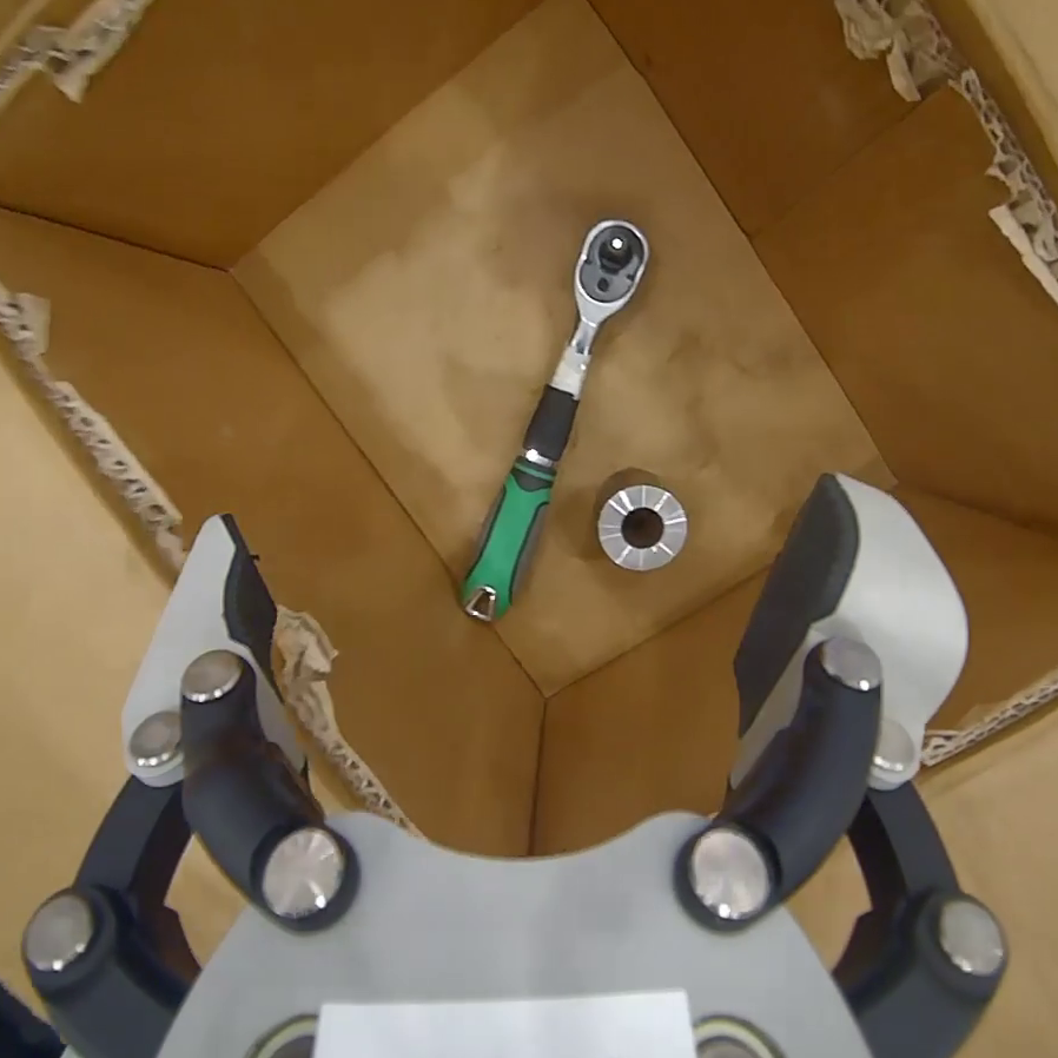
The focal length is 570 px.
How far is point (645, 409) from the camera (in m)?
0.287
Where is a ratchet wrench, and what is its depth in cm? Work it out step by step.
Pixel: (562, 428)
Edge pixels: (470, 617), (628, 222)
Size in pixels = sqrt((628 - 470)^2 + (617 - 222)^2) = 425 px
Actual size: about 20.6 cm
Depth = focal length * actual size / size in pixels = 570 * 20.6 / 425 = 27.6 cm
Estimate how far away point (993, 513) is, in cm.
21.1
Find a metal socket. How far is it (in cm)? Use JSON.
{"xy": [640, 531], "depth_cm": 27.3}
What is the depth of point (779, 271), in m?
0.258
